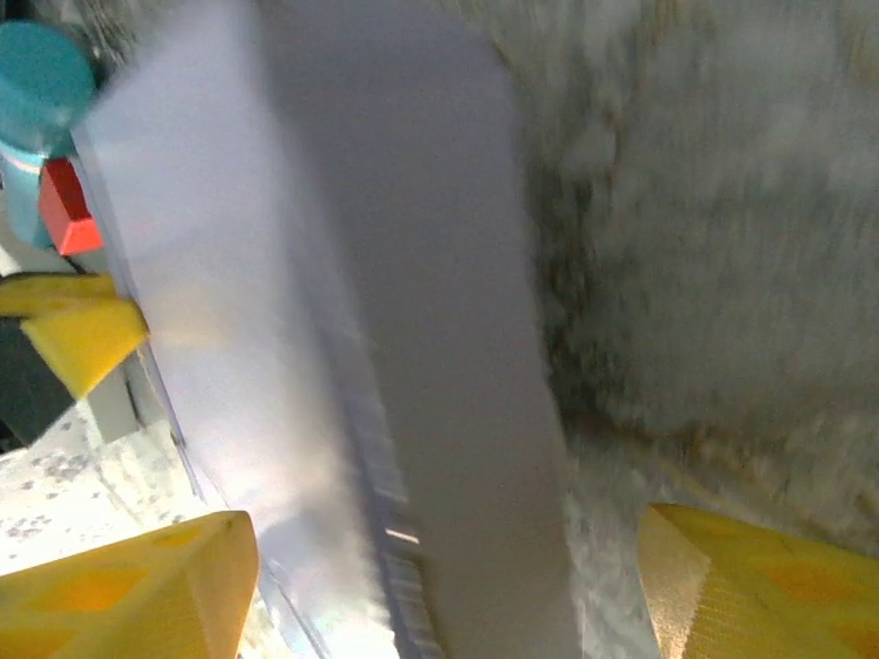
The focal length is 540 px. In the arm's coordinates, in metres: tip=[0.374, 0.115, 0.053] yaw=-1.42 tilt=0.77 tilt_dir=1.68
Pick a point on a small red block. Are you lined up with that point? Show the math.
Small red block: at (69, 220)
Spot straight below the gripper: (569, 435)
Offset right in the picture ≈ -0.248 m
Offset up in the picture ≈ 0.020 m
Picture right, in the arm's axes = (cos(yaw), sin(yaw)) = (cos(-1.42), sin(-1.42)) = (0.150, -0.989)
Picture up, in the arm's axes = (-sin(yaw), cos(yaw)) = (0.989, 0.150)
Move = offset right × picture right + offset up × picture up = -0.248 × (0.150, -0.989) + 0.020 × (0.989, 0.150) = (-0.017, 0.248) m
Goal = tip + move = (0.374, 0.115) + (-0.017, 0.248) = (0.357, 0.363) m
Distance to move = √((-0.017)² + 0.248²) = 0.249 m
Lined up (within 0.02 m)? 0.249 ≥ 0.02, so no
